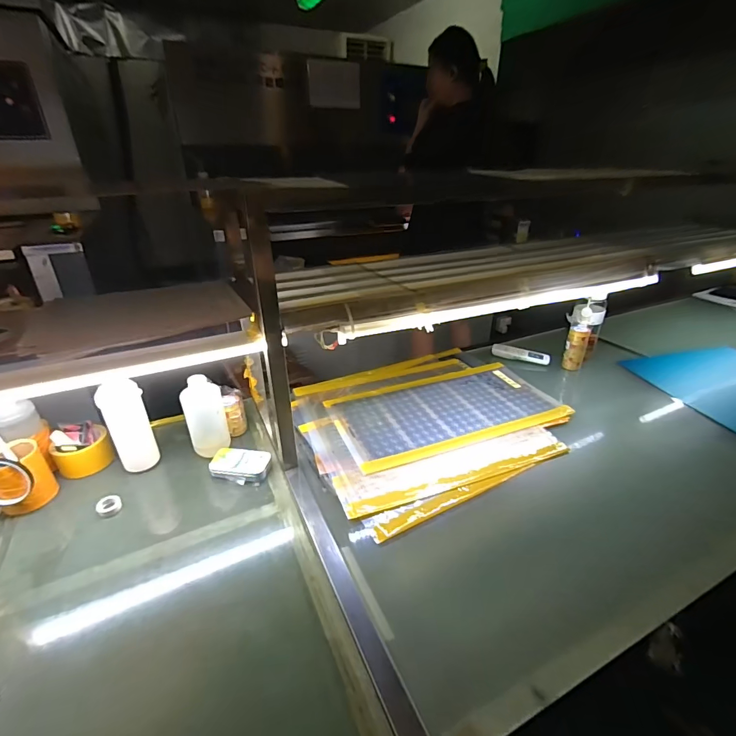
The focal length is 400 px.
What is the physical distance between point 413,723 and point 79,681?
0.386 meters

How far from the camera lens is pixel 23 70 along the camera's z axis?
148.1cm

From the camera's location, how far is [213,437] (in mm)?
795

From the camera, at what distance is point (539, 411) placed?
930 millimetres

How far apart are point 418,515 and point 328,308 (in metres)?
0.382

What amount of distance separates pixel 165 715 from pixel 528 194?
0.949 metres

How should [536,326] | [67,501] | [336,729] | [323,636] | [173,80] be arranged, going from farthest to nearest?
[536,326]
[173,80]
[67,501]
[323,636]
[336,729]

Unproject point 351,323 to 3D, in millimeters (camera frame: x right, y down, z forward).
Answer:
(-29, -77, 692)

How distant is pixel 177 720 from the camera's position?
1.431 feet

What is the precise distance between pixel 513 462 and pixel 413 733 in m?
0.488

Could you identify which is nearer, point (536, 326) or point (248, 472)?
point (248, 472)

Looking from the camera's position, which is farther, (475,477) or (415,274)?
(415,274)

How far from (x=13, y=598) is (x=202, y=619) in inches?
10.73

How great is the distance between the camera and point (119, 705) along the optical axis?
44.8 centimetres

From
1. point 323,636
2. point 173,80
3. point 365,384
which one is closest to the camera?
point 323,636

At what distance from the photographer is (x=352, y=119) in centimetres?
210.7

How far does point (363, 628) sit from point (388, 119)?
2360mm

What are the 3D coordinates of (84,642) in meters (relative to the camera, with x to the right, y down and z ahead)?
(-0.353, 0.342, 0.500)

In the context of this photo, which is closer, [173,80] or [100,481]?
[100,481]

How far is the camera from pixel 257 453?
780 mm

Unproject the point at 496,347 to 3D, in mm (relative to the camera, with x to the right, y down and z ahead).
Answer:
(389, -62, 1217)

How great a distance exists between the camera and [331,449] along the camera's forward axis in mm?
822

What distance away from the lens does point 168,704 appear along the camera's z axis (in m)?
0.449
